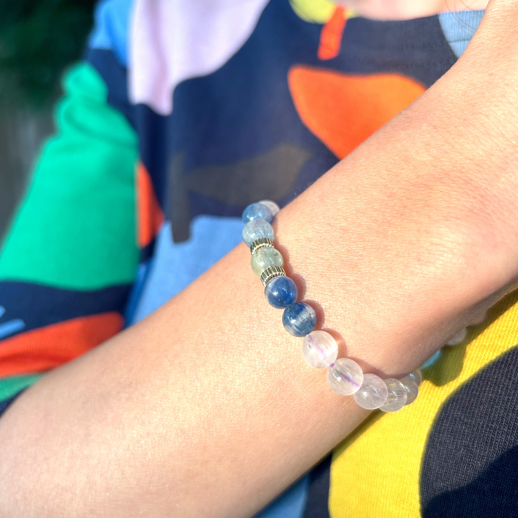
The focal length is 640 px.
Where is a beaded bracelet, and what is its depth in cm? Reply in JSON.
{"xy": [306, 322], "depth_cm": 14.6}
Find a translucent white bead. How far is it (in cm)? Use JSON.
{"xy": [319, 349], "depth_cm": 14.6}
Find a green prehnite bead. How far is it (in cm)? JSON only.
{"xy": [265, 259], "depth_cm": 15.5}
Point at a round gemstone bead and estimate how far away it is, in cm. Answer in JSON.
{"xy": [345, 376], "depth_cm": 14.7}
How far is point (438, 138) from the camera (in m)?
0.14
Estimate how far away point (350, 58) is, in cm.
20.8
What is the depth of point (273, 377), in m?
0.15
